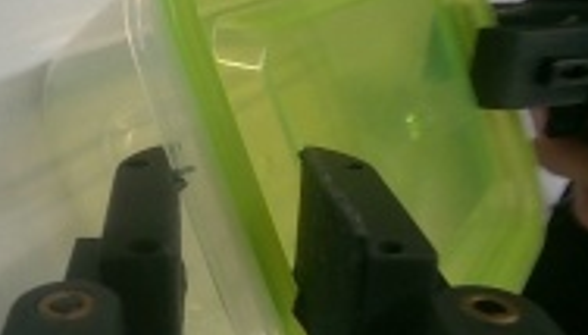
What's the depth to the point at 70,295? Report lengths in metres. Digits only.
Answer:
0.066
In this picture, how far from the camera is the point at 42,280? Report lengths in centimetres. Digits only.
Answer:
12.1
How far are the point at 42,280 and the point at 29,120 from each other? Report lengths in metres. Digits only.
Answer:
0.031
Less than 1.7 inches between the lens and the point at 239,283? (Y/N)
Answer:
N
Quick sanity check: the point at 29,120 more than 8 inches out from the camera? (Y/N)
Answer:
N
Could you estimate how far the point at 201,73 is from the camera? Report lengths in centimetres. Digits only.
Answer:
9.1
